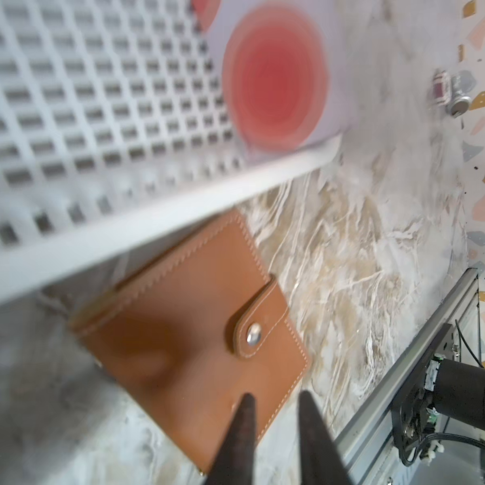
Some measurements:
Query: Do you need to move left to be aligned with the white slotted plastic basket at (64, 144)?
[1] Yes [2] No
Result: 1
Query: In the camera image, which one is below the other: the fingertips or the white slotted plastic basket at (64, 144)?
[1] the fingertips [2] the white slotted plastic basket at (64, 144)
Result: 1
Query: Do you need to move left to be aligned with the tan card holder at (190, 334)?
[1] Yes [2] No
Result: 1
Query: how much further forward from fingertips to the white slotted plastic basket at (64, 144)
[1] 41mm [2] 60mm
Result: 1
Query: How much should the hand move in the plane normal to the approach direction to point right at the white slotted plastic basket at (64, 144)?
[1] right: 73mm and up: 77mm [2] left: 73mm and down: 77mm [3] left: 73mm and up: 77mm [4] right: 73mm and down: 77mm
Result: 3
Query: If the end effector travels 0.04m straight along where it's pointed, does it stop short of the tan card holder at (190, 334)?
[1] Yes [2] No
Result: 2
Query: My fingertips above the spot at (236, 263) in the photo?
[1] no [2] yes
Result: 1
